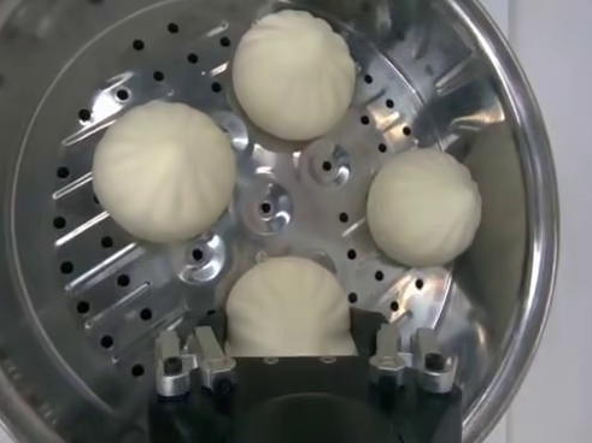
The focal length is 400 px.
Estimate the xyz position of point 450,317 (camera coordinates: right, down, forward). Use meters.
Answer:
(0.095, 0.059, 0.251)

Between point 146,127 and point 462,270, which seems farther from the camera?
point 462,270

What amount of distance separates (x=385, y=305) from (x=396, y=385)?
0.11m

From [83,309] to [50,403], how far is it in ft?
0.18

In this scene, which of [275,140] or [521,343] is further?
[275,140]

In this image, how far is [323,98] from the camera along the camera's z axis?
225 mm

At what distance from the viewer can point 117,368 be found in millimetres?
208

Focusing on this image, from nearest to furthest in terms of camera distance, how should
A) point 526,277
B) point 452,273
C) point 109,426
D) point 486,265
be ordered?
point 109,426 → point 526,277 → point 486,265 → point 452,273

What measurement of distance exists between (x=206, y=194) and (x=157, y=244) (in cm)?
5.0

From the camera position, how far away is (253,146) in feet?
0.82

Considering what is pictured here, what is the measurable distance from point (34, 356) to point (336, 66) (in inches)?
8.50

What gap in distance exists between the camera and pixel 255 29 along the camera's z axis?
22.3cm

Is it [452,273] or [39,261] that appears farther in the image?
[452,273]

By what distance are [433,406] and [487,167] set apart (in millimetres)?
160

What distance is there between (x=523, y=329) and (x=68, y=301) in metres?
0.24

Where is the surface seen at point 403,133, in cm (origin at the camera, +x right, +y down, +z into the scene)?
(7.2, -6.0, 27.6)

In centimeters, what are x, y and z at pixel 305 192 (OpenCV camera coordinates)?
(0.6, -1.9, 25.6)

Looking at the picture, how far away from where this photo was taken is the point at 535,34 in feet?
1.67

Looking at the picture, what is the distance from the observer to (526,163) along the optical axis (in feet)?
0.75

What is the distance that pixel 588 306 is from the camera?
401 mm

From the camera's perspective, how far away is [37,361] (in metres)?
0.18

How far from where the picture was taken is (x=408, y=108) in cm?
27.8

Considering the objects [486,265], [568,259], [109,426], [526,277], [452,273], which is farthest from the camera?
[568,259]
